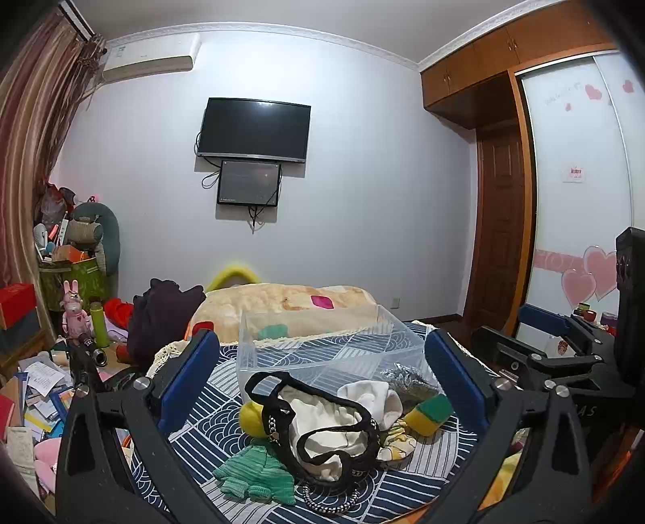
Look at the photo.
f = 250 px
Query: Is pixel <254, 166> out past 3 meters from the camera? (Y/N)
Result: N
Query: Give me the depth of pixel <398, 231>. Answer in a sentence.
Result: Along the camera's viewing axis, pixel <398, 231> is 1.94 meters out.
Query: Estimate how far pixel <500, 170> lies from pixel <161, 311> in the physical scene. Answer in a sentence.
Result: The vector from pixel <161, 311> to pixel <500, 170> has a length of 2.65 meters.
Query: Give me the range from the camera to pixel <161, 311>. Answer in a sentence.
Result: The distance from the camera to pixel <161, 311> is 0.67 meters.
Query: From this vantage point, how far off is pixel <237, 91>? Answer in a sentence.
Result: The distance between the camera and pixel <237, 91> comes out to 1.40 meters.
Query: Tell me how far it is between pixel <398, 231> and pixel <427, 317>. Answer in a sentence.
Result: Pixel <427, 317> lies at a distance from pixel <398, 231> of about 0.93 meters.
